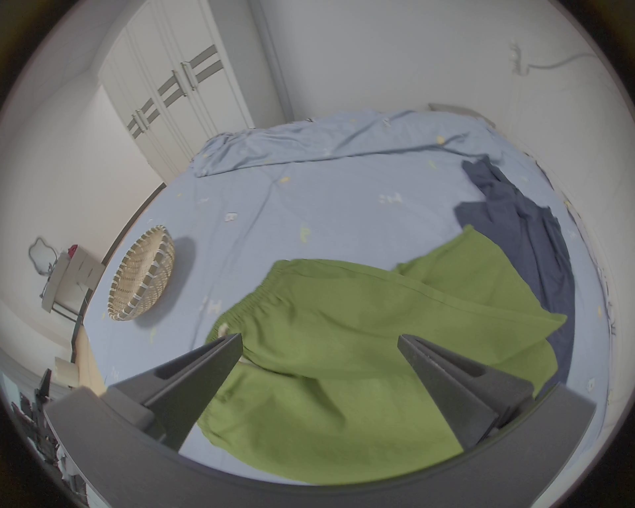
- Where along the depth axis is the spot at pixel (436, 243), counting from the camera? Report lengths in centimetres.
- 26.7cm
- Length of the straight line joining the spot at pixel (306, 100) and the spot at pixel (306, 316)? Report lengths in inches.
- 63.9in
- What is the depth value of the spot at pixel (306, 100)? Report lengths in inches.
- 44.0in
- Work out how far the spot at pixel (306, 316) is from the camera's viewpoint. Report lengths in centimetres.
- 21.4cm
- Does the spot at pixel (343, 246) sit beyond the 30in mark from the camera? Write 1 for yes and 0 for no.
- 0
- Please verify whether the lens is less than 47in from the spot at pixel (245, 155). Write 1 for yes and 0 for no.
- 1
